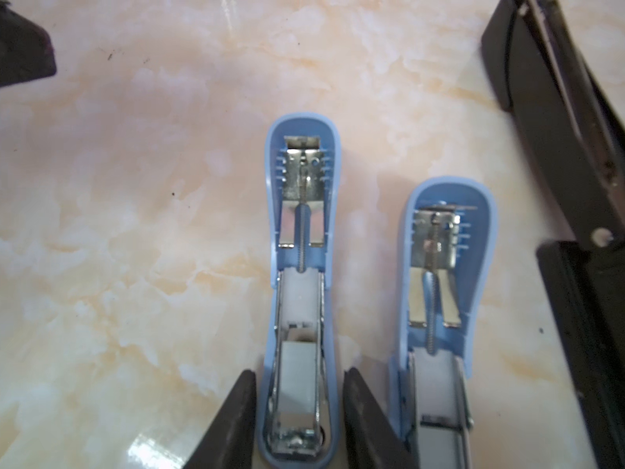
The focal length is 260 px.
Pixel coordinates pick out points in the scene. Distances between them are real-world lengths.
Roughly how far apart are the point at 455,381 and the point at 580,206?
0.08 metres

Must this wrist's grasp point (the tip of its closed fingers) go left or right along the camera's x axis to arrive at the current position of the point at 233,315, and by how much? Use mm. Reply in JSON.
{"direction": "left", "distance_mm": 27}

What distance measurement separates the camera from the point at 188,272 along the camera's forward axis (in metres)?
0.11

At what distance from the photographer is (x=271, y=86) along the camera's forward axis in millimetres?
158

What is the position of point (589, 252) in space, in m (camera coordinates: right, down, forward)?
(0.105, 0.006, 0.105)

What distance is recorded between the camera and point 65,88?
0.511ft

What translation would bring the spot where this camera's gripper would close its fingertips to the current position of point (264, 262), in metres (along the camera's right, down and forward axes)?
(-0.016, -0.039, 0.022)

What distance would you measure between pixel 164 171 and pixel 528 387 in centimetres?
18.1

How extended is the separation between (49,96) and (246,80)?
0.12 m

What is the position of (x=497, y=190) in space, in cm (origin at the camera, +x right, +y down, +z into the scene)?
(8.9, -2.0, 13.2)

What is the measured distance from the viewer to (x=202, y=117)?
148mm

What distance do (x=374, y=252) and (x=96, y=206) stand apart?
0.14 metres

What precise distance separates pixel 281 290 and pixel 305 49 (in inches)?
6.01

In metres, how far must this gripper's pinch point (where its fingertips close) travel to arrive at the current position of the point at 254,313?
0.03

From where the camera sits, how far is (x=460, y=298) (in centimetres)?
9.0

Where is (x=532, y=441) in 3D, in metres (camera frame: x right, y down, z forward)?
(0.076, 0.067, 0.094)

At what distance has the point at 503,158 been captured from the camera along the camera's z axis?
14.0 cm

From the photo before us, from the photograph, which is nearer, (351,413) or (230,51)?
(351,413)

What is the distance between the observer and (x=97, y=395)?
9.5 centimetres

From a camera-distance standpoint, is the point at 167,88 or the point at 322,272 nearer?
the point at 322,272

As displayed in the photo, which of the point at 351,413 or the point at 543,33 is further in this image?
the point at 543,33

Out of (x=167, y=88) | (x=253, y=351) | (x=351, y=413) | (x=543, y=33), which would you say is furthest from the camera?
(x=167, y=88)

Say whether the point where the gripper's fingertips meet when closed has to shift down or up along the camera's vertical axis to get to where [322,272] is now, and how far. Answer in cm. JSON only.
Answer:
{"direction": "up", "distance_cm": 3.7}

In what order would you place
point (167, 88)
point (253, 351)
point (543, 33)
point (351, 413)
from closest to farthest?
1. point (351, 413)
2. point (253, 351)
3. point (543, 33)
4. point (167, 88)

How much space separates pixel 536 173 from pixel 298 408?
0.15 meters

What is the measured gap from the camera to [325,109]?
15.1cm

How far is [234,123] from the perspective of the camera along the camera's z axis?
14.6 centimetres
